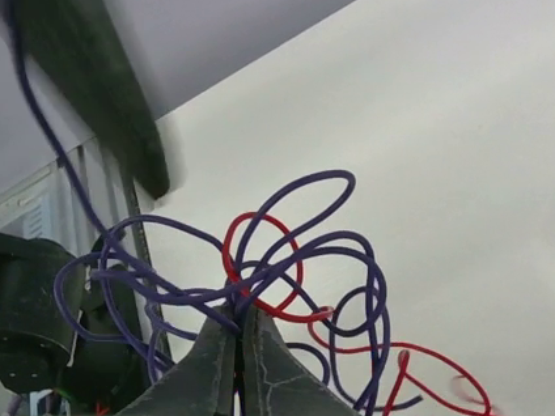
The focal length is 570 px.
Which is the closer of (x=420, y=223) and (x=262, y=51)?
(x=420, y=223)

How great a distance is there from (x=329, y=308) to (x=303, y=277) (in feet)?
0.124

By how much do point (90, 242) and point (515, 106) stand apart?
39.4cm

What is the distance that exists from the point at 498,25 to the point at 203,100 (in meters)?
0.290

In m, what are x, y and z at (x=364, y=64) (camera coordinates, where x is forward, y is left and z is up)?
(0.538, -0.079, 0.131)

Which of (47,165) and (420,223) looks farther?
(47,165)

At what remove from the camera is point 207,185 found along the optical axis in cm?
53.2

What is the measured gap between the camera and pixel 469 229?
398 millimetres

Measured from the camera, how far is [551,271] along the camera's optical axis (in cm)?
35.9

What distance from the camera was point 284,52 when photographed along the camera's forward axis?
0.598 m

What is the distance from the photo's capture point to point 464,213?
407 mm

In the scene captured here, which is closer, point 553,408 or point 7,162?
point 553,408

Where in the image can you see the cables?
(309,263)

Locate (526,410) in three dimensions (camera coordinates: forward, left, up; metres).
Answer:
(0.317, -0.140, -0.114)

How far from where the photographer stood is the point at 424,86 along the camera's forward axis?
492 millimetres

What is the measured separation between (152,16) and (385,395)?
17.47 inches

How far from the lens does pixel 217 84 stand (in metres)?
0.615

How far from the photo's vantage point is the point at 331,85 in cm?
54.1
